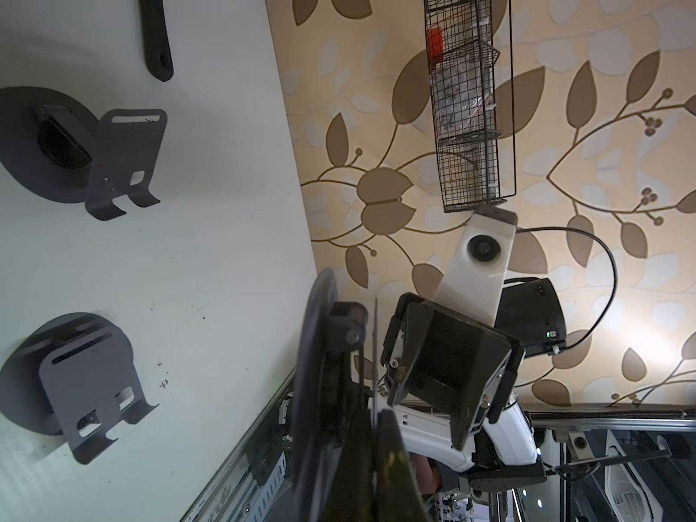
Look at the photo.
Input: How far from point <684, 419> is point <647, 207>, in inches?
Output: Approx. 18.4 inches
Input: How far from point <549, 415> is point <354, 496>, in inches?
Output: Approx. 33.9 inches
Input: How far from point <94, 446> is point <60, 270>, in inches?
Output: Approx. 5.2 inches
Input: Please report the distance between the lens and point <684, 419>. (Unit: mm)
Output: Approx. 588 millimeters
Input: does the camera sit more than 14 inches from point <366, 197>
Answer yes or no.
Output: Yes
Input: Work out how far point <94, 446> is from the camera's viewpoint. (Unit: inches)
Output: Approx. 9.7 inches
